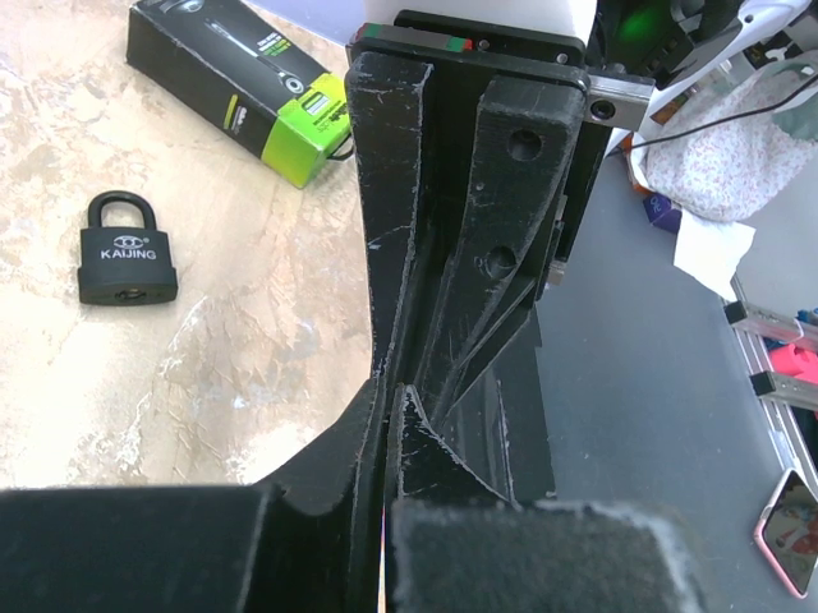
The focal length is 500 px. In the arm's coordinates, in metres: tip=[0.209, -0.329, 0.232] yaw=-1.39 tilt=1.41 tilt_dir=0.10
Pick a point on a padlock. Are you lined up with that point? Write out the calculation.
Padlock: pixel (125, 268)
Where the gripper would land if it went straight down: (249, 511)
Offset right in the image ≈ -0.107 m
Offset up in the image ≈ 0.133 m
Image right, in the arm's axes = (cos(yaw), sin(yaw)) = (cos(-1.39), sin(-1.39)) = (0.180, -0.984)
Image up, in the arm's axes = (-sin(yaw), cos(yaw)) = (0.984, 0.180)
Move = offset right × image right + offset up × image up = -0.107 × (0.180, -0.984) + 0.133 × (0.984, 0.180) = (0.112, 0.129) m
Goal = tip + move = (0.209, -0.329) + (0.112, 0.129) = (0.321, -0.200) m
Length of the move = √(0.112² + 0.129²) = 0.171 m
Lined up (within 0.02 m)? 0.171 ≥ 0.02, so no
